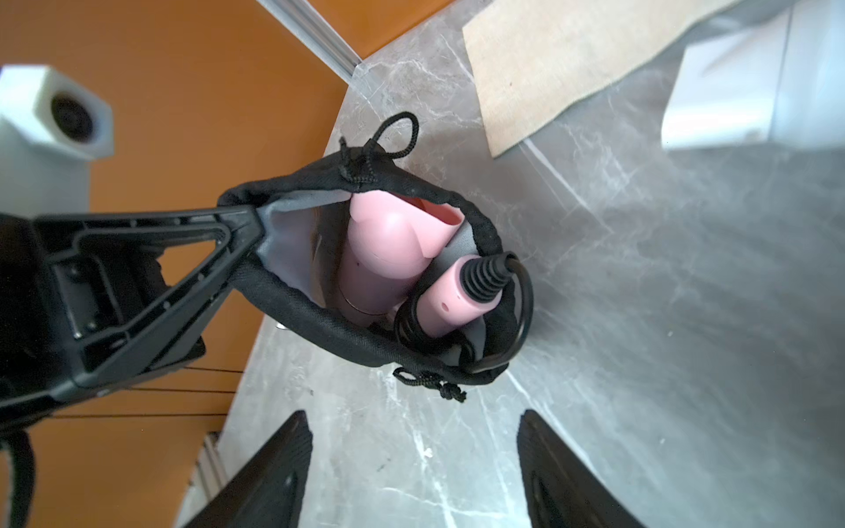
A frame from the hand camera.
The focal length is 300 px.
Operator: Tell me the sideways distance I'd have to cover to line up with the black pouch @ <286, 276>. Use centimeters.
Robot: 6.3 cm to the left
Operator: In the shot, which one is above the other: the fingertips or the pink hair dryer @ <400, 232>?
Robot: the pink hair dryer @ <400, 232>
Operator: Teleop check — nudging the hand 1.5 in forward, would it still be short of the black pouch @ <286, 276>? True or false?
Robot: true
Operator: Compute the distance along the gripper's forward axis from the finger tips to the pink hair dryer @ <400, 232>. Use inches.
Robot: 3.3 in
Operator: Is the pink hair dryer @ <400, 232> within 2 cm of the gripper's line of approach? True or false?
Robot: false
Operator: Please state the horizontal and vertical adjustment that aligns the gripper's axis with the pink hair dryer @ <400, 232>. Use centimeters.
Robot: 0.8 cm to the left, then 3.0 cm up
